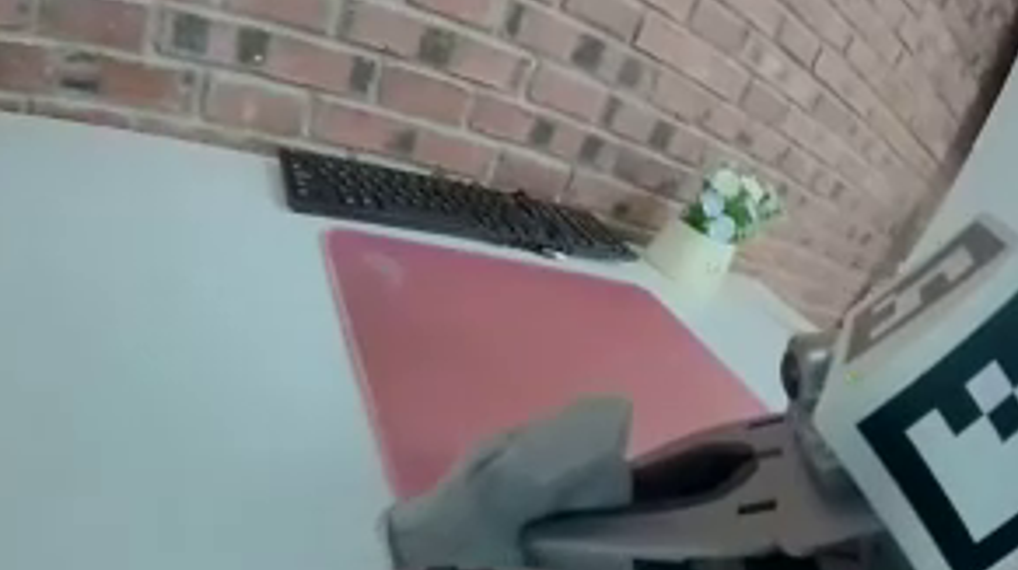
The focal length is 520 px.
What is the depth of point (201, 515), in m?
0.192
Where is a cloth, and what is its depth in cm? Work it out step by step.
Location: (522, 480)
Edges: (486, 439), (535, 524)
Size in the image = √((535 − 486)² + (524 − 439)²) = 98 px
Real size ≈ 3.7 cm
Depth = focal length × real size / size in the image = 520 × 3.7 / 98 = 19.6 cm
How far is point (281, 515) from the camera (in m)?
0.207
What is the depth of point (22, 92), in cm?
42.6
